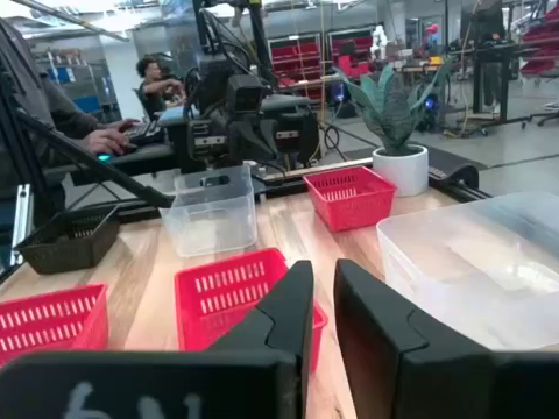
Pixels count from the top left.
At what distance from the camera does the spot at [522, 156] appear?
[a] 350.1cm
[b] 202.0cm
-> [a] 350.1cm
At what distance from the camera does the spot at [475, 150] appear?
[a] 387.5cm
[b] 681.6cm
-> [a] 387.5cm
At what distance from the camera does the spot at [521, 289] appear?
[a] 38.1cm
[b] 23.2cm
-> [a] 38.1cm
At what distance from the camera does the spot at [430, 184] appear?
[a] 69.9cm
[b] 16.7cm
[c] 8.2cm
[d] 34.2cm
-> [a] 69.9cm
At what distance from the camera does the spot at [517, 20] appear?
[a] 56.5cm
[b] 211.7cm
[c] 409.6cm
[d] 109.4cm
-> [c] 409.6cm
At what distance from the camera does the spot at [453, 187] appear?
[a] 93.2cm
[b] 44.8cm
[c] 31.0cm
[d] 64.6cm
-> [d] 64.6cm
